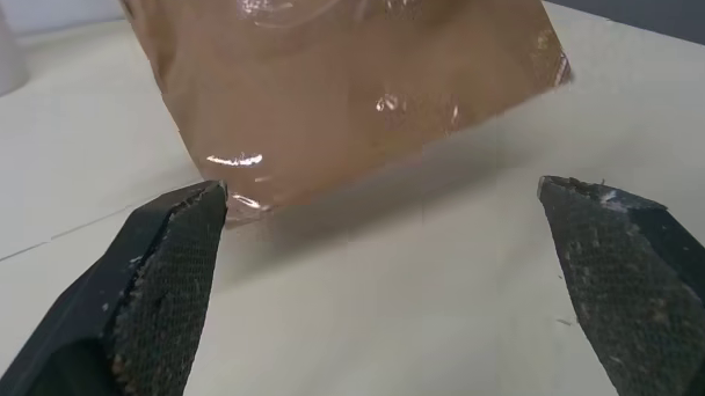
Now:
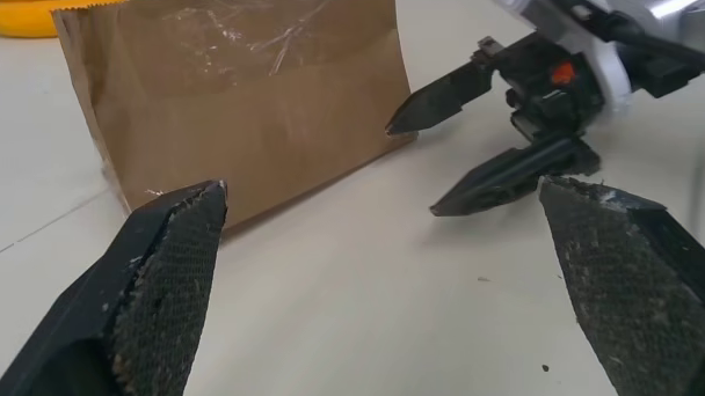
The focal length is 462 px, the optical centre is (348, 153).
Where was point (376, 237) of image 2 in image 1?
[457, 265]
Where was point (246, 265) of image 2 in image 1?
[329, 267]
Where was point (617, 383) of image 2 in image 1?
on the gripper
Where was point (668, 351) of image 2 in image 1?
on the gripper
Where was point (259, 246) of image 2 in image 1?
[343, 251]
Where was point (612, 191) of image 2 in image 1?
on the gripper
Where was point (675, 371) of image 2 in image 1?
on the gripper
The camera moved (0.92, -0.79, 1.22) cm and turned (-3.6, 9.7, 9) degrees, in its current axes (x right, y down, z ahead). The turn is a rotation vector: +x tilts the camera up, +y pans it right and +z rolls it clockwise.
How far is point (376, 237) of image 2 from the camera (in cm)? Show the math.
In image 1: (457, 265)
Lens distortion: small
With the camera's turn undone = (457, 265) rotated by (3.6, -9.7, -9) degrees = (390, 220)
Shift in y = 220 - 237 = -17 px
Pixels from centre = 220 - 153 = 67 px
Depth = (focal length * move down - pixels from centre * move ahead) / shift = (462 * (-0.79) - 67 * 1.22) / (-17) = (-364.98 - 81.74) / (-17) = -446.72 / (-17) = 26.3 cm
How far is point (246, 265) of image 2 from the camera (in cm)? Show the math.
In image 1: (329, 267)
Lens distortion: small
With the camera's turn undone = (329, 267) rotated by (3.6, -9.7, -9) degrees = (267, 246)
Shift in x = 267 - 246 = 21 px
Pixels from centre = 267 - 348 = -81 px
Depth = (focal length * move right - pixels from centre * move ahead) / shift = (462 * 0.92 - (-81) * 1.22) / 21 = (425.04 - (-98.82)) / 21 = 523.86 / 21 = 24.9 cm
